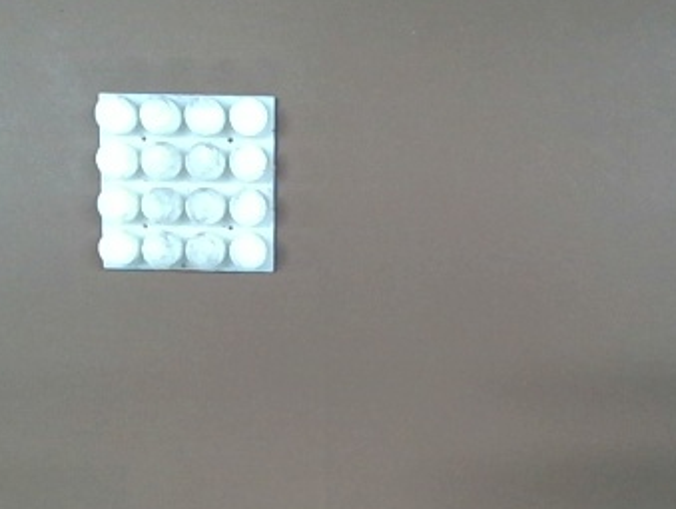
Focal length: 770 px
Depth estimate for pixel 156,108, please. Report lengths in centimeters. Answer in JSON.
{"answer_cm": 56.3}
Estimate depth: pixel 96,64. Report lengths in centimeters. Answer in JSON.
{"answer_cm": 58.1}
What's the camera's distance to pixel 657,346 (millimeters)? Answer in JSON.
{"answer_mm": 574}
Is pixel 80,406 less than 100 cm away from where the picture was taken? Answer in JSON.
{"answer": true}
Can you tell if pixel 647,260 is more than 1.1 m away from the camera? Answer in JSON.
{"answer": false}
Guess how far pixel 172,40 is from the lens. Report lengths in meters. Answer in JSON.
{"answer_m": 0.577}
